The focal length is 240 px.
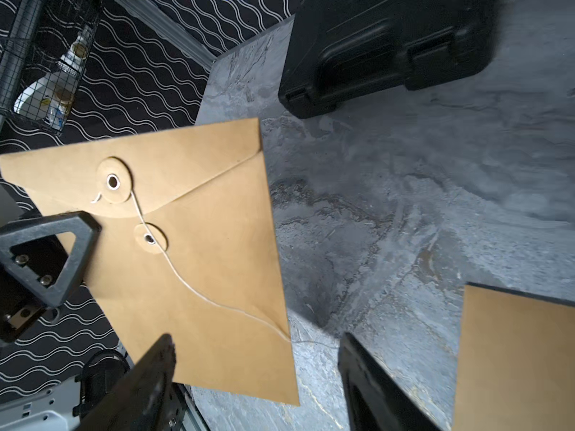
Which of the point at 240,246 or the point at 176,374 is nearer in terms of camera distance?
the point at 240,246

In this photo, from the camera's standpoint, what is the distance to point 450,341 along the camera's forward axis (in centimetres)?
23.5

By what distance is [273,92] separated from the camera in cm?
47.8

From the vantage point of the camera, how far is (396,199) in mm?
290

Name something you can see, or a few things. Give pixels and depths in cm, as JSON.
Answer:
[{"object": "file bag", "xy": [213, 261], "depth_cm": 14.9}]

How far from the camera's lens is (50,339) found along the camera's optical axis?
0.551m

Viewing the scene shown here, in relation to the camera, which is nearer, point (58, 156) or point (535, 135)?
point (58, 156)

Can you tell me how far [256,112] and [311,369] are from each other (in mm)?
437

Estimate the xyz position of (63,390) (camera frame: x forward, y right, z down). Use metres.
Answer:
(0.347, -0.359, 0.263)

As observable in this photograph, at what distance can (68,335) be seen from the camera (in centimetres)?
58.0

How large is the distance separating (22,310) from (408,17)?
424mm

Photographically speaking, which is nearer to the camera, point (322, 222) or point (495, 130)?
point (495, 130)

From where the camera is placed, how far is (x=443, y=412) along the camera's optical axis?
0.746ft

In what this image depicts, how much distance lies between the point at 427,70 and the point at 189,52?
2.311 feet

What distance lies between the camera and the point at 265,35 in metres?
0.547

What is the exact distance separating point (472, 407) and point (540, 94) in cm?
25.1

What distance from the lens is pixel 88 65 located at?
20.94 inches

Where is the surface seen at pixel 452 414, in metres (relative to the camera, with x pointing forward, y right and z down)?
(0.224, 0.135, 0.155)
